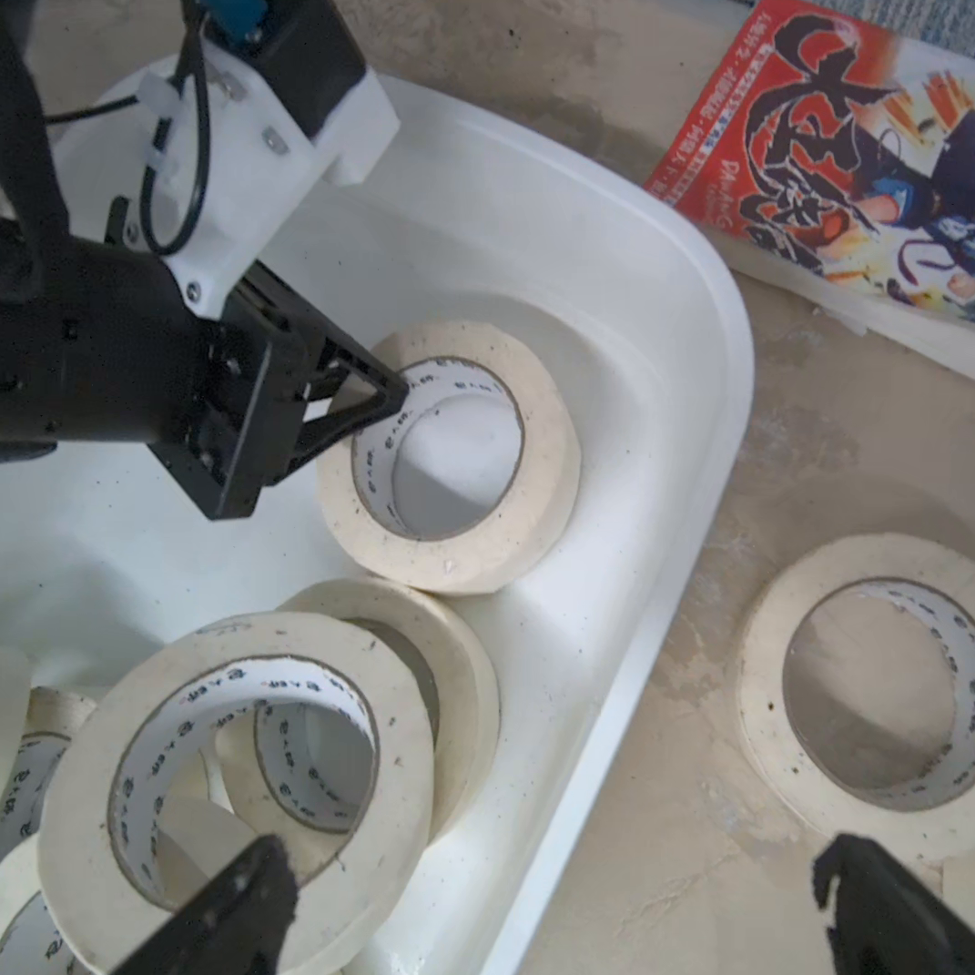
How far away is the comic book located at (917, 167) from the hand's fingertips? Report lengths in inches.
approx. 13.6 inches

